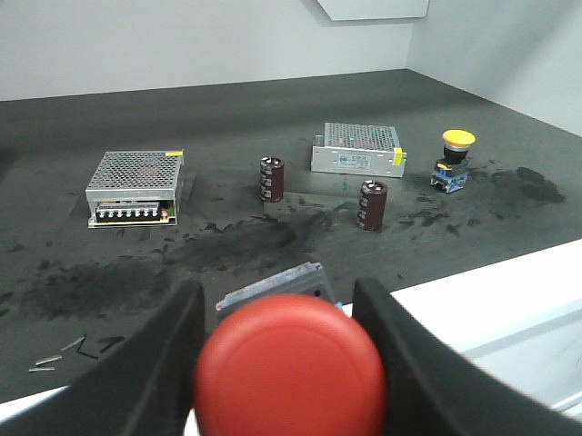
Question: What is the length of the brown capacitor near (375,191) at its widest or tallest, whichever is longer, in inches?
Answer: 2.2

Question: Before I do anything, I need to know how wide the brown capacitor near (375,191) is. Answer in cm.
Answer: 2.7

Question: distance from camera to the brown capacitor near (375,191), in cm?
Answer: 49.5

